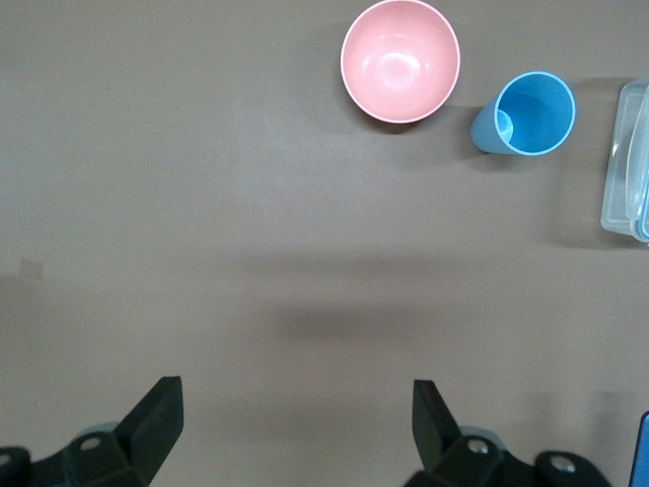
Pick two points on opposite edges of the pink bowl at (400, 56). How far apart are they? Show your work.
Actual span: about 13.3 cm
Edges: (341, 61), (459, 61)
Span in pixels = 459 - 341 = 118 px
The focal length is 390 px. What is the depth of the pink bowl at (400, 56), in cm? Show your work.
Depth = focal length * actual span / span in pixels = 390 * 13.3 / 118 = 44.0 cm
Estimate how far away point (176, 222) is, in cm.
51.4
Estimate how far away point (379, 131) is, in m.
0.50
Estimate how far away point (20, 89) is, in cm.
49.2
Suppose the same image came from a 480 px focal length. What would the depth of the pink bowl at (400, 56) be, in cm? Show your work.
Depth = focal length * actual span / span in pixels = 480 * 13.3 / 118 = 54.1 cm
